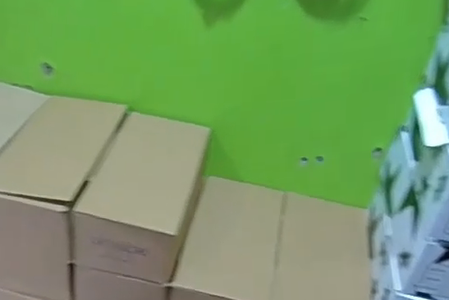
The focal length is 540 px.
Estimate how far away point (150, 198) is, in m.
0.775
